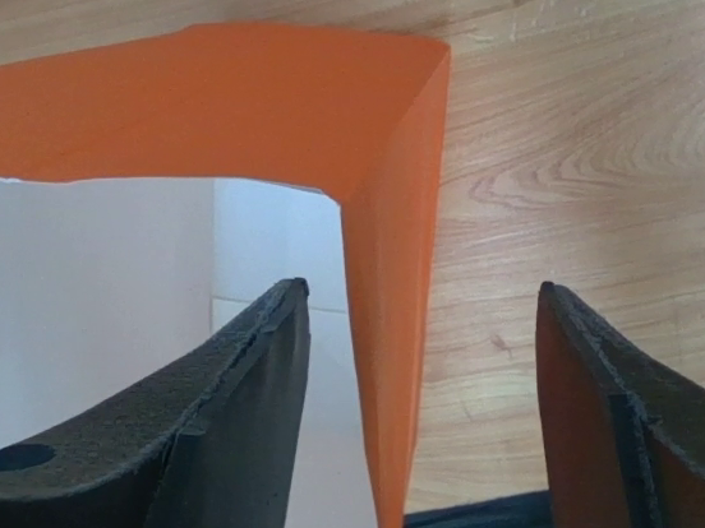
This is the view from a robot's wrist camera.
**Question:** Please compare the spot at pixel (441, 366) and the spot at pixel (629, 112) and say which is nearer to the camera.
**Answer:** The spot at pixel (629, 112).

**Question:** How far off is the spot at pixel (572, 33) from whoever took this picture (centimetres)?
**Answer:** 36.6 centimeters.

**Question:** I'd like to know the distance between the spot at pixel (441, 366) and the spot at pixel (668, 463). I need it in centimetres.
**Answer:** 36.4 centimeters.

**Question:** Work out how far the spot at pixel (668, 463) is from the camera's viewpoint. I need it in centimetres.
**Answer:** 7.0 centimeters.

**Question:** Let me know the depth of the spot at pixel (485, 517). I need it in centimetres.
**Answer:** 45.8 centimeters.

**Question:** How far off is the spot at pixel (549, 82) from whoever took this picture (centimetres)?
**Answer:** 37.5 centimeters.

